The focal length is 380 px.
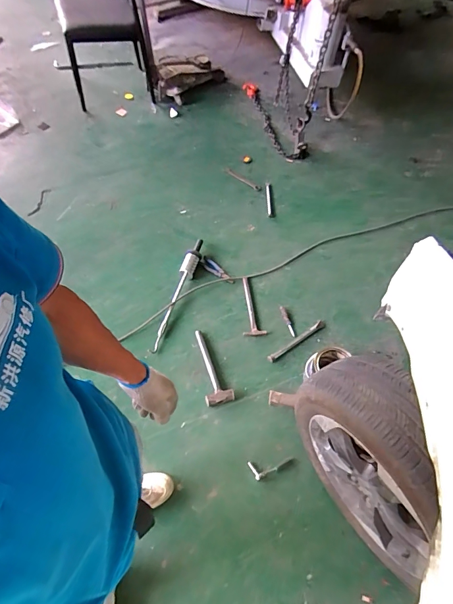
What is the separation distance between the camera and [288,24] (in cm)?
204.9

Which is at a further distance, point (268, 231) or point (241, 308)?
point (268, 231)

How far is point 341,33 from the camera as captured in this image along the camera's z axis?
1.988 m

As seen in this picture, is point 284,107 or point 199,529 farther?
point 284,107

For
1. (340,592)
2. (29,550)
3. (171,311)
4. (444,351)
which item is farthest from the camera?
(171,311)

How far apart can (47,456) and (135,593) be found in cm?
118.2

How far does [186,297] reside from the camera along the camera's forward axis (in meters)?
1.675

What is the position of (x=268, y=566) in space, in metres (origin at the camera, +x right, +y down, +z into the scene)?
(0.135, 0.840, 1.197)

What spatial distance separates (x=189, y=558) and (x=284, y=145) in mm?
2120

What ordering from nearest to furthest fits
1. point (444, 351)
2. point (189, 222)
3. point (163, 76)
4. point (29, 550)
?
point (29, 550)
point (444, 351)
point (189, 222)
point (163, 76)

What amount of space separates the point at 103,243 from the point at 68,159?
0.597 metres

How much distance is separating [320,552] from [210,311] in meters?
0.970

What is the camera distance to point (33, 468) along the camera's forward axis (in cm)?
26.2

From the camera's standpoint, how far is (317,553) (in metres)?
1.234

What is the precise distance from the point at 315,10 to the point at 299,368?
5.667 feet

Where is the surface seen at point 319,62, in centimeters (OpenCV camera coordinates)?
(48.0, -123.5, 193.8)

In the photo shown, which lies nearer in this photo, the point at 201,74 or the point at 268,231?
the point at 268,231

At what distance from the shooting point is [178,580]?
3.850 feet

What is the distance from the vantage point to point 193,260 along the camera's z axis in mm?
1749

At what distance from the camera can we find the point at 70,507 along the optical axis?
31.6cm

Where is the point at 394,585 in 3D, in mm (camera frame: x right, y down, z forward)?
(542, 916, 1217)

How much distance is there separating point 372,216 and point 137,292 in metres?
1.315

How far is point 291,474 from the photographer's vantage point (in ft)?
4.416
